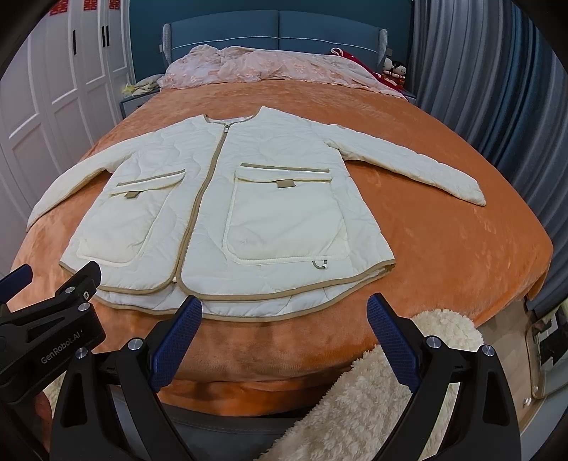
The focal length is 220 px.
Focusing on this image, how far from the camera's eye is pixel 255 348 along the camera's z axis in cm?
21.2

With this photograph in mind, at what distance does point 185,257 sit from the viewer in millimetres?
246

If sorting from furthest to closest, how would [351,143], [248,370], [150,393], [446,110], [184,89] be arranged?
1. [446,110]
2. [184,89]
3. [351,143]
4. [248,370]
5. [150,393]

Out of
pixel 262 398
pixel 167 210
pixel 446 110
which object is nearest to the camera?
pixel 262 398

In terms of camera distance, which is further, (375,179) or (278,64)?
(278,64)

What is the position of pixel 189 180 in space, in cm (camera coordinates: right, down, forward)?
(-17.3, -10.5, 36.0)

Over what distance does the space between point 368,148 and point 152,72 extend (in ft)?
6.845

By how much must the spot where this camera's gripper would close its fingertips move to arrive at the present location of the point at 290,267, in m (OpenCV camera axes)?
(0.005, -0.005, 0.117)

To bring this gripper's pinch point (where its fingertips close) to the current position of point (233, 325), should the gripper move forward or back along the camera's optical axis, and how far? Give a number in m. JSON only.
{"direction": "forward", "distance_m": 0.092}

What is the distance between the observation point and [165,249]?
0.826 ft

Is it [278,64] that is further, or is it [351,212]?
[278,64]

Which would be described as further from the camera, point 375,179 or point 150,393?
point 375,179

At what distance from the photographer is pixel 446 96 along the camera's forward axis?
1.152 metres

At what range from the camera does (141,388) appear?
0.046 meters

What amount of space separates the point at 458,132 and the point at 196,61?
1977 millimetres

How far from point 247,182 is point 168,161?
0.705 ft

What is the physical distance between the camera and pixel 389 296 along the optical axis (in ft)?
0.810

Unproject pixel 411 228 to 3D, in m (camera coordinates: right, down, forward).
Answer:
(0.207, -0.017, 0.321)

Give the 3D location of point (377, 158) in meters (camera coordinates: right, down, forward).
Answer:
(0.199, -0.174, 0.425)

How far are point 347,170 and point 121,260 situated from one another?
0.404 m

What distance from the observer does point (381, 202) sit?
1.175ft

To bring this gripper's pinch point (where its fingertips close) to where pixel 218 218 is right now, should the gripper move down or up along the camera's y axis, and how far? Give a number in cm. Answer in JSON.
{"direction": "up", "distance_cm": 6.4}

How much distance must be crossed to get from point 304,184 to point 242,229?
12.9 centimetres

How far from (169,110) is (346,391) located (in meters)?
1.066

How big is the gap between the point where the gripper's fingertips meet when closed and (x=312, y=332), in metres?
0.120

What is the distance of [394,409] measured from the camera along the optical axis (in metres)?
0.137

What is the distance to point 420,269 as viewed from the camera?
10.70 inches
